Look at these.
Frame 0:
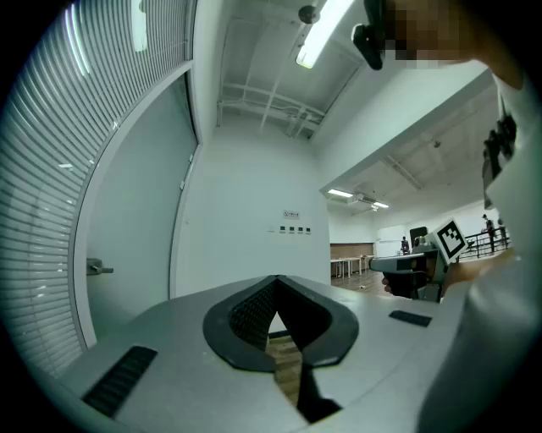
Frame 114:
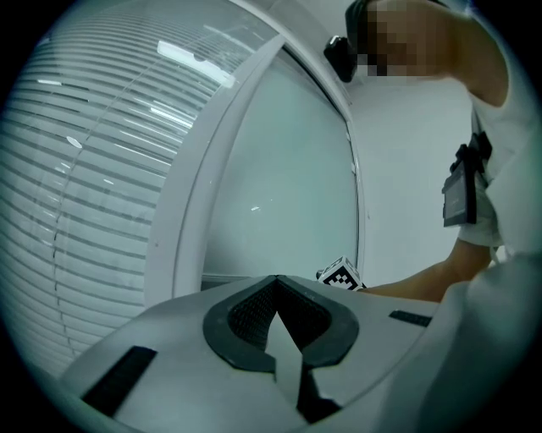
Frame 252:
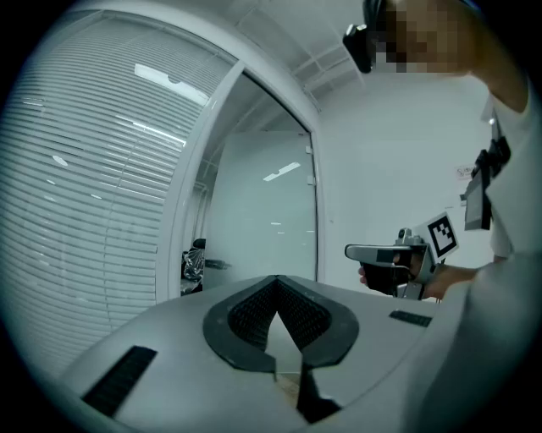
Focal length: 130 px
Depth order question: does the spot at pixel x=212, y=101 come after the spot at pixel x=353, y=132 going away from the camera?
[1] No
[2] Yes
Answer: [1]
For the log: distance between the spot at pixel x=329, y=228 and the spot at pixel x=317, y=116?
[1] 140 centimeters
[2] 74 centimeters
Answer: [1]
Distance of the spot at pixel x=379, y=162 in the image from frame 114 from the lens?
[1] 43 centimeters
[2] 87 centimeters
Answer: [2]
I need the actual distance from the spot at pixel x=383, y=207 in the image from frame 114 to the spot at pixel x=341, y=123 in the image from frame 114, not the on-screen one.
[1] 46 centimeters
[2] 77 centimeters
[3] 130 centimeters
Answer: [2]
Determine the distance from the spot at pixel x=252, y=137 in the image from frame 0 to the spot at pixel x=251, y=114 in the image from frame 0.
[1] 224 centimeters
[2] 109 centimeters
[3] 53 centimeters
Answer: [3]
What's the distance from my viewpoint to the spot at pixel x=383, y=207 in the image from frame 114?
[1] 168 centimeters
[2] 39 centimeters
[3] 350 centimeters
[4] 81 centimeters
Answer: [4]
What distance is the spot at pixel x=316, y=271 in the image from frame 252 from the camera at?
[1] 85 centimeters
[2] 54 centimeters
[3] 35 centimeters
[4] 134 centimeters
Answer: [1]
